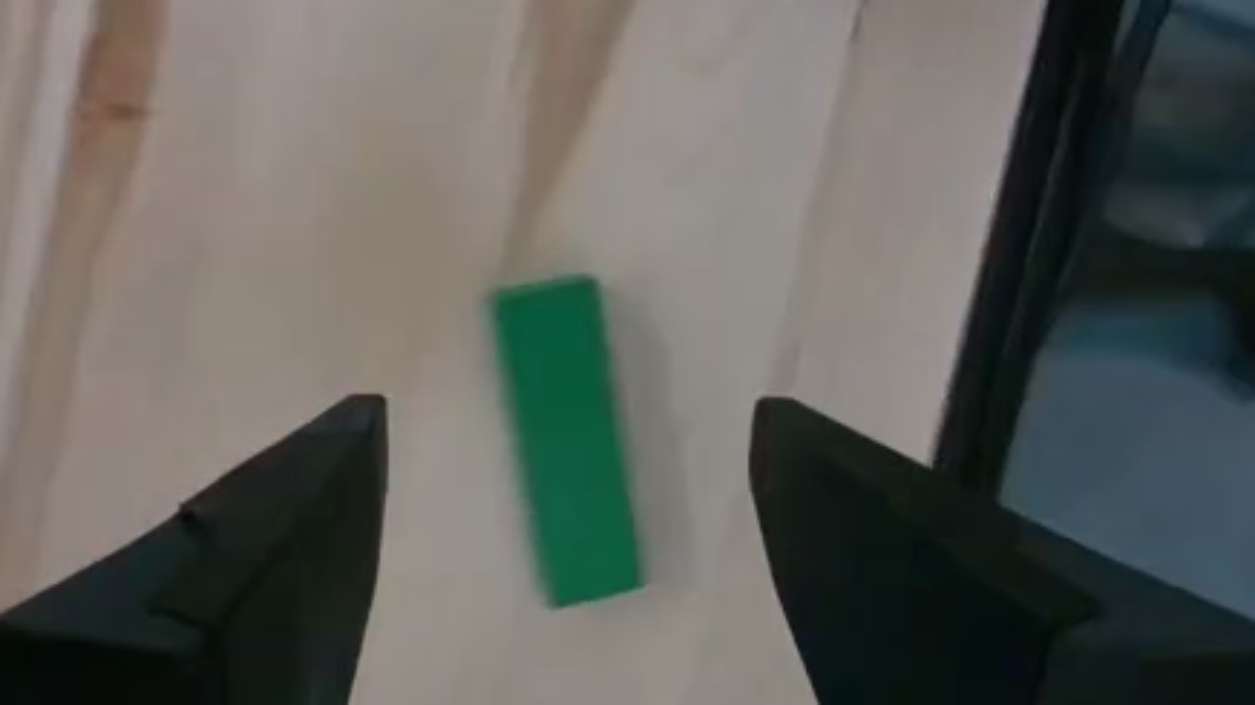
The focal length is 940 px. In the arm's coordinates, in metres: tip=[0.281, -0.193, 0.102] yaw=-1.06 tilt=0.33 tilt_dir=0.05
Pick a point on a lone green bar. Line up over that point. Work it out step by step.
Lone green bar: at (562, 441)
Going straight down, the gripper lands at: (469, 334)
Error right in the picture ~ 0.021 m
Error up in the picture ~ -0.024 m
Picture right, in the arm's axes = (cos(yaw), sin(yaw)) = (cos(-1.06), sin(-1.06)) = (0.489, -0.872)
Picture up, in the arm's axes = (-sin(yaw), cos(yaw)) = (0.872, 0.489)
Move = error right * picture right + error up * picture up = 0.021 * (0.489, -0.872) + (-0.024) * (0.872, 0.489) = (-0.011, -0.030) m
Goal = tip + move = (0.281, -0.193) + (-0.011, -0.030) = (0.270, -0.223) m
Length of the move = sqrt((-0.011)**2 + (-0.030)**2) = 0.032 m
Lined up already (within 0.02 m)? 0.032 >= 0.02, so no
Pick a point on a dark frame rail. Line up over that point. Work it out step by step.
Dark frame rail: at (1043, 188)
Going straight down, the gripper lands at: (469, 334)
Error right in the picture ~ 0.158 m
Error up in the picture ~ 0.037 m
Picture right, in the arm's axes = (cos(yaw), sin(yaw)) = (cos(-1.06), sin(-1.06)) = (0.489, -0.872)
Picture up, in the arm's axes = (-sin(yaw), cos(yaw)) = (0.872, 0.489)
Move = error right * picture right + error up * picture up = 0.158 * (0.489, -0.872) + 0.037 * (0.872, 0.489) = (0.110, -0.120) m
Goal = tip + move = (0.281, -0.193) + (0.110, -0.120) = (0.391, -0.313) m
Length of the move = sqrt(0.110**2 + (-0.120)**2) = 0.163 m
Lined up already (within 0.02 m)? 0.163 >= 0.02, so no
